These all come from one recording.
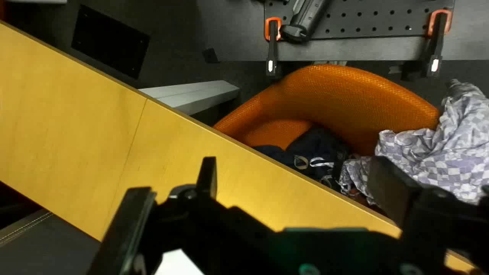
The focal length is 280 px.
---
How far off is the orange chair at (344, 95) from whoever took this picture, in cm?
63
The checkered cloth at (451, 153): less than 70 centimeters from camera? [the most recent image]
Yes.
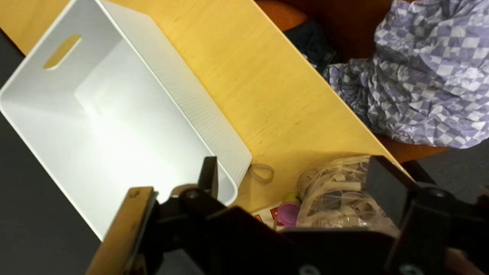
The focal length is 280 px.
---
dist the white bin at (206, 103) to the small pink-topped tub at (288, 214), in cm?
25
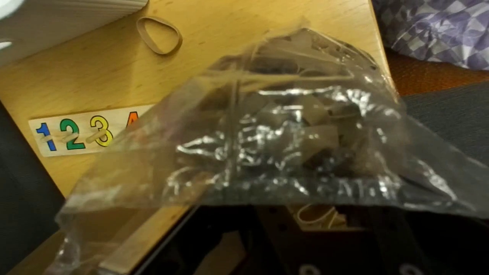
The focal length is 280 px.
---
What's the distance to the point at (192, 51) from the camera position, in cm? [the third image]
31
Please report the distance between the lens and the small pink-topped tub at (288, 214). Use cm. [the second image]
52
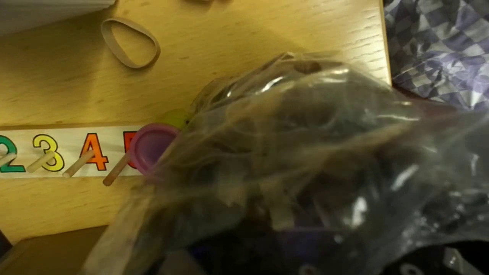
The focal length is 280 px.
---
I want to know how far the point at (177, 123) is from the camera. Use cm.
24
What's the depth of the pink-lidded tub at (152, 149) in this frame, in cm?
22
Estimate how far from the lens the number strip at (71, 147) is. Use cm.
28
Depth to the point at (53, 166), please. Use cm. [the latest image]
29
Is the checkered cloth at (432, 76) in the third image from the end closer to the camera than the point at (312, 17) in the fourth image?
No.
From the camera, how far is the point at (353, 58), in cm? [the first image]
56
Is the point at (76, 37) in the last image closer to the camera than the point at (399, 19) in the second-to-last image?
Yes.
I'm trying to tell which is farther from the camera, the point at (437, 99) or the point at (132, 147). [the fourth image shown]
point at (437, 99)
